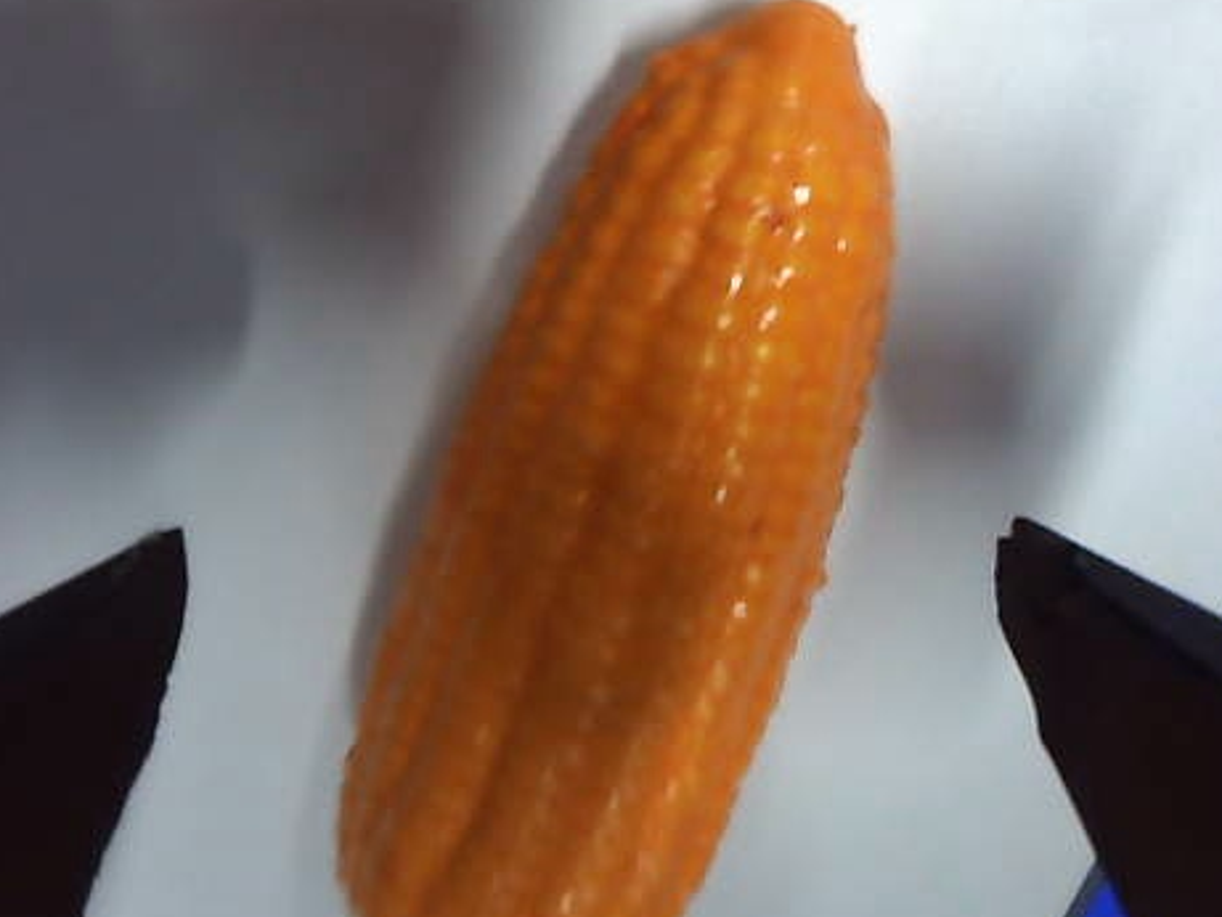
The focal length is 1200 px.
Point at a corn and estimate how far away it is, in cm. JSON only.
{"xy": [634, 504], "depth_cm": 14.3}
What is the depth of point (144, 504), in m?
0.20
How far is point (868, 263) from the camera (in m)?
0.15
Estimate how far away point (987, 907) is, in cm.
21.3
